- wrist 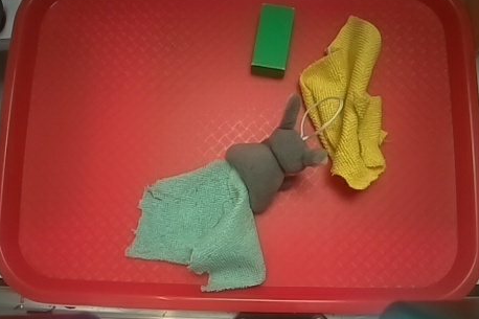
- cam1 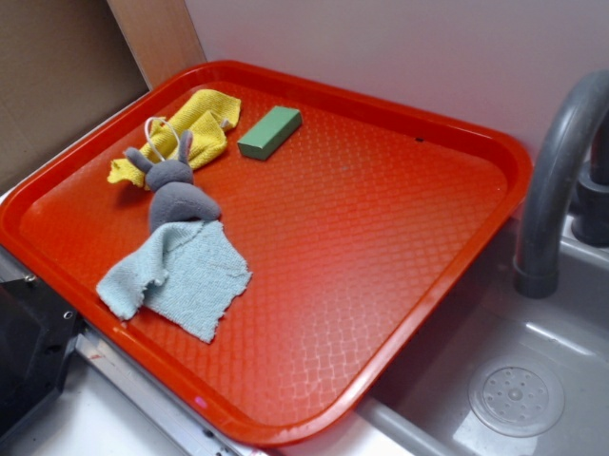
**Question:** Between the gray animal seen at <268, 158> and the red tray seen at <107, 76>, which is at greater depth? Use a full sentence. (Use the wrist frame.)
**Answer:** Ranking the gray animal seen at <268, 158> and the red tray seen at <107, 76> by depth, the farther comes out as the red tray.

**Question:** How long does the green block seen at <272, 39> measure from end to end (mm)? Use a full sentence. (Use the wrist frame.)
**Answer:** In the real world, the longest dimension of the green block seen at <272, 39> is about 63 millimeters.

